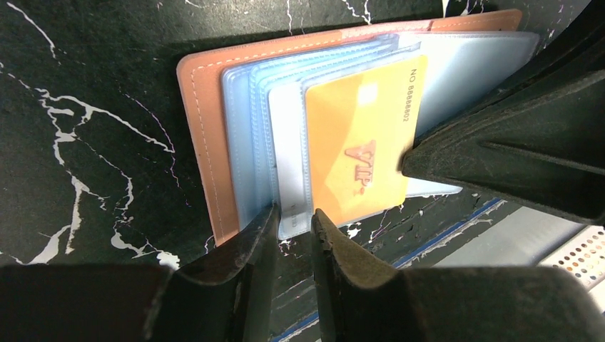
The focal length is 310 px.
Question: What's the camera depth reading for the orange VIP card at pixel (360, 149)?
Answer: 5.5 inches.

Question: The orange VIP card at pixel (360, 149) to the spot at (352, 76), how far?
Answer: 1.4 inches.

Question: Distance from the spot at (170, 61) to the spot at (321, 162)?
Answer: 2.8 inches.

